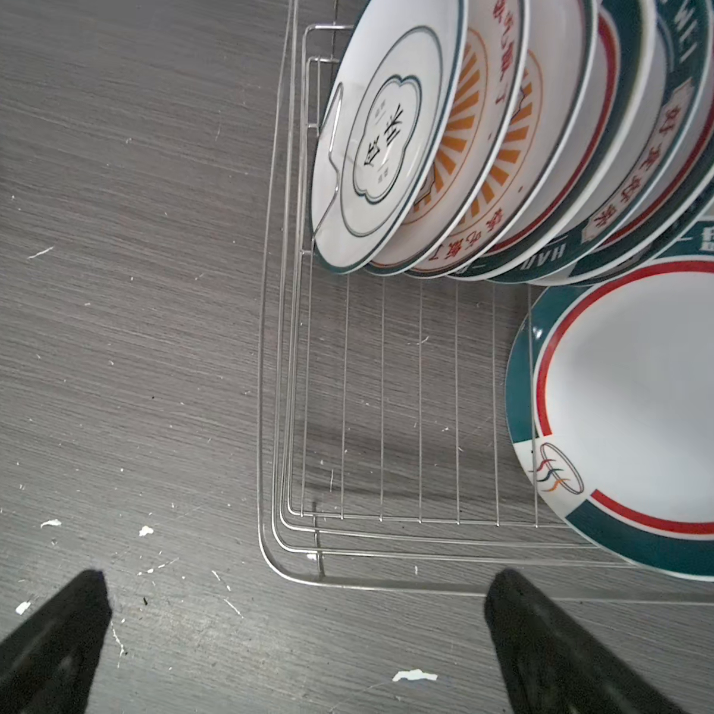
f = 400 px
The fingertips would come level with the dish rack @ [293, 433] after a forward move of 0.208 m.
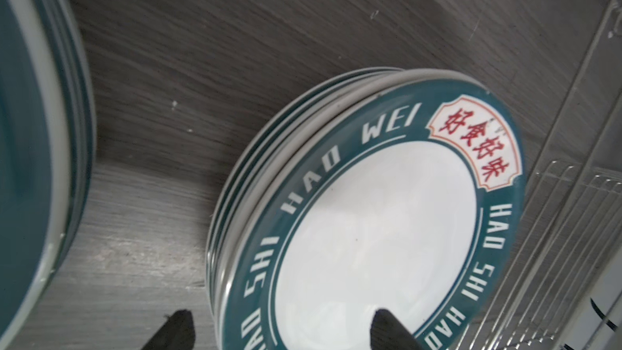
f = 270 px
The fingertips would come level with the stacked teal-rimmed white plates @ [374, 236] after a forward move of 0.054 m.
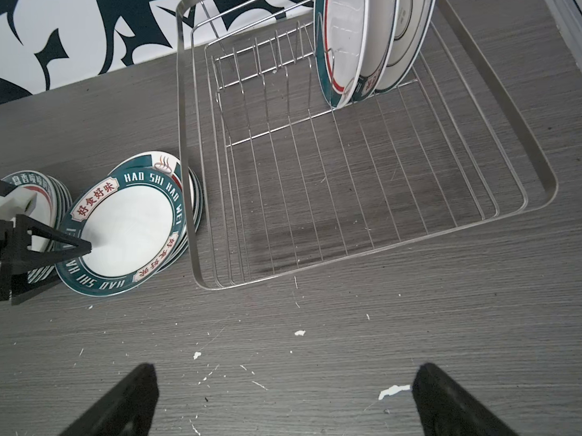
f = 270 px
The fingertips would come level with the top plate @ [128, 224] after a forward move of 0.305 m.
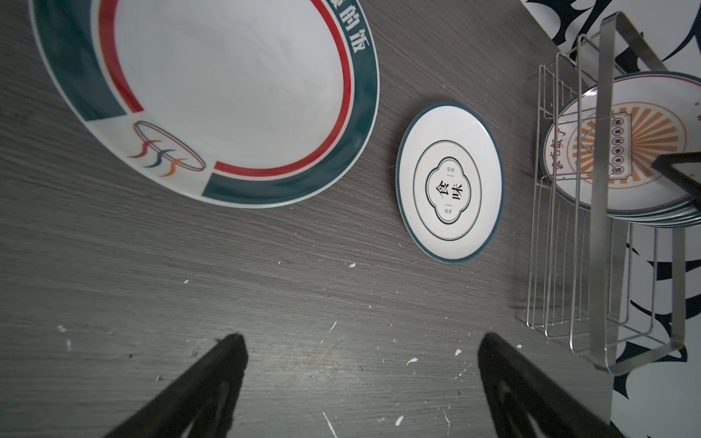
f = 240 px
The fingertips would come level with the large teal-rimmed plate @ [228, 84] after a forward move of 0.143 m.
